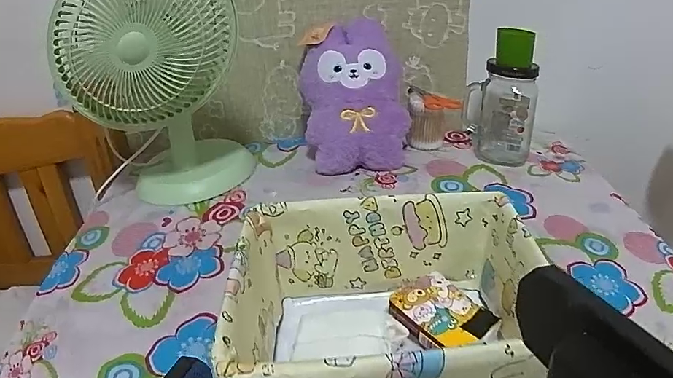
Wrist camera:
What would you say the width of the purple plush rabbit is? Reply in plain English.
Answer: The physical width of the purple plush rabbit comes out to 4.9 inches.
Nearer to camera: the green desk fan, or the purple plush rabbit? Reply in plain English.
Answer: Weighing the green desk fan against the purple plush rabbit for camera distance, the nearer is the green desk fan.
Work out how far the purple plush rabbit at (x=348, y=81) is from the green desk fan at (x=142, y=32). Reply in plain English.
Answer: The estimated distance from the green desk fan at (x=142, y=32) to the purple plush rabbit at (x=348, y=81) is 10.7 inches.
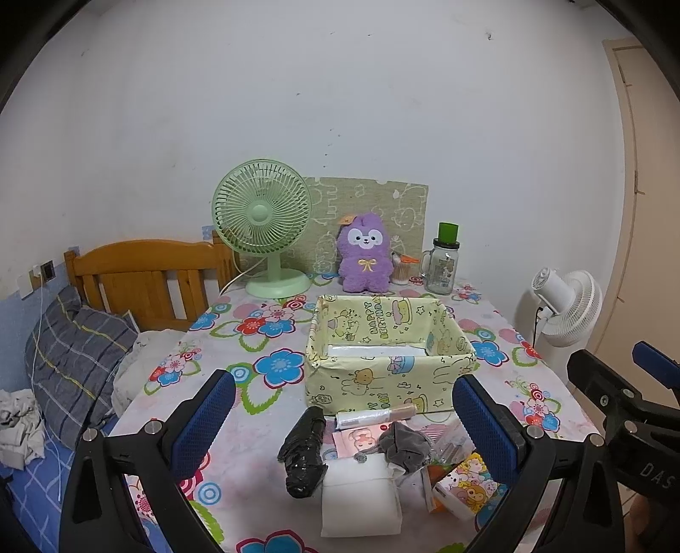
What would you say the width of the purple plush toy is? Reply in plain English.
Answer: The physical width of the purple plush toy comes out to 5.0 inches.
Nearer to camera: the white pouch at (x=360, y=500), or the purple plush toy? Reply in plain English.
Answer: Weighing the white pouch at (x=360, y=500) against the purple plush toy for camera distance, the nearer is the white pouch.
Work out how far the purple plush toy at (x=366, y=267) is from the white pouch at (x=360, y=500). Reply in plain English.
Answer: The estimated distance from the white pouch at (x=360, y=500) to the purple plush toy at (x=366, y=267) is 20.8 inches.
